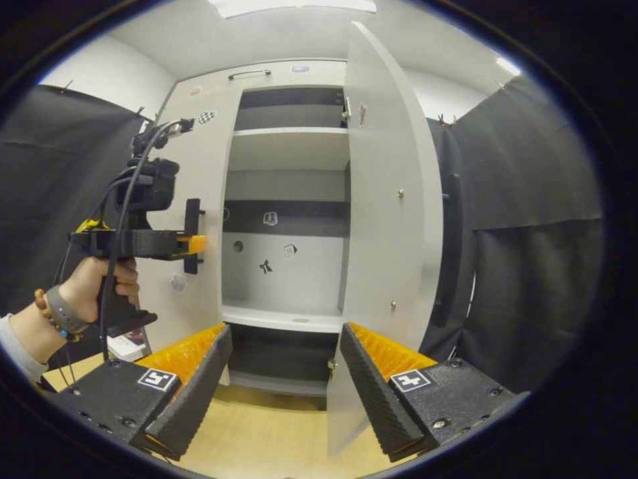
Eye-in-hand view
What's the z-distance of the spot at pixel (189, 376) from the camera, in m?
0.068 m
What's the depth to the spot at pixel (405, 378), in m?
0.069 m
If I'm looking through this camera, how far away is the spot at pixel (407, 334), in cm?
12.0 cm
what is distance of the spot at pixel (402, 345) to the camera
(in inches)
4.7 in
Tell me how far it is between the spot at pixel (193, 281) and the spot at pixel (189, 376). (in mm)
357 mm
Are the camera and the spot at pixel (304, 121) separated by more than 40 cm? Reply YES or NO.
YES
